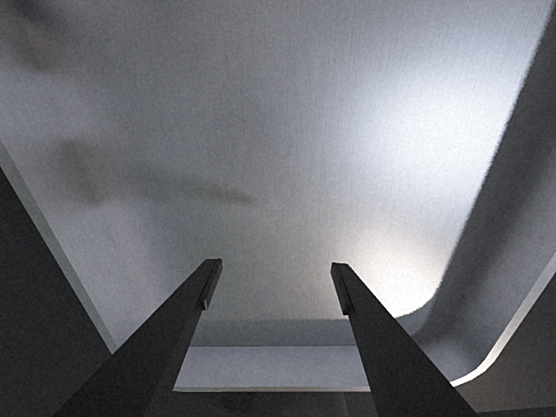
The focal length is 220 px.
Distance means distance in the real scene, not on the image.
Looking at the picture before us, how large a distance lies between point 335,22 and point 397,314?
212mm

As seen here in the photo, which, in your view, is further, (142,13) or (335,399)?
(335,399)

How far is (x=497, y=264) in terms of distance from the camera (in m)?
0.152

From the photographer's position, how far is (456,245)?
15.8 centimetres

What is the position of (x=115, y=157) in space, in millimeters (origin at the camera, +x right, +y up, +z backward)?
(-98, 31, -133)

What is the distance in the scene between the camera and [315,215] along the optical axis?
14.9cm

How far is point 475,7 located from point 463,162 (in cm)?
7.5

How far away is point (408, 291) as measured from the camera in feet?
0.586

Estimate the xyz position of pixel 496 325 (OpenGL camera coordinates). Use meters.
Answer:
(0.152, -0.081, -0.154)

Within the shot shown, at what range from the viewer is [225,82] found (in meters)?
0.115

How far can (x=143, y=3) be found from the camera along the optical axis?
101mm

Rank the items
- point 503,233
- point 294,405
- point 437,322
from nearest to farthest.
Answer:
point 503,233 < point 437,322 < point 294,405

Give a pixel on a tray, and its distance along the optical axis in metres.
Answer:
(289, 170), 0.135 metres

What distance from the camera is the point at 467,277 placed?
17.2 cm

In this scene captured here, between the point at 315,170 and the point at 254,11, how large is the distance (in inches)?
3.25

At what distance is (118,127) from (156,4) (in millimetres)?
63

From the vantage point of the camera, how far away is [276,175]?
0.137 meters

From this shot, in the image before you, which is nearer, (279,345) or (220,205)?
(220,205)
